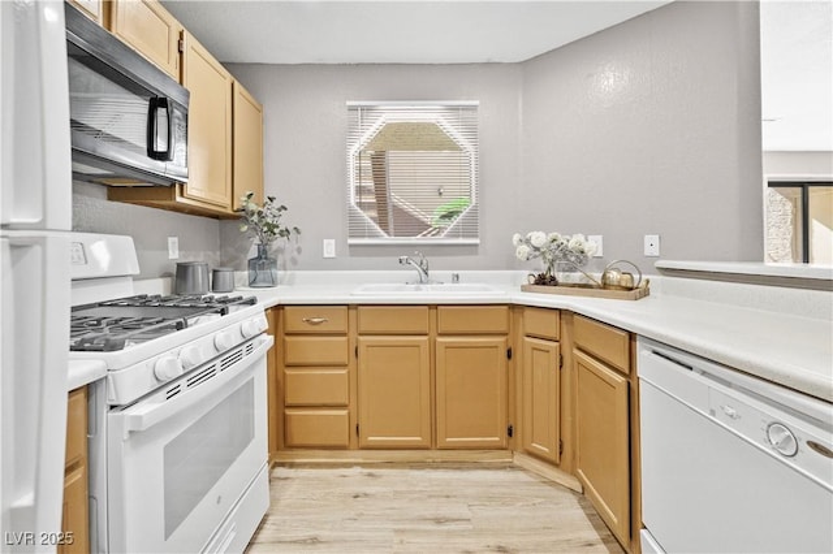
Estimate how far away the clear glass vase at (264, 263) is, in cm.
261.3
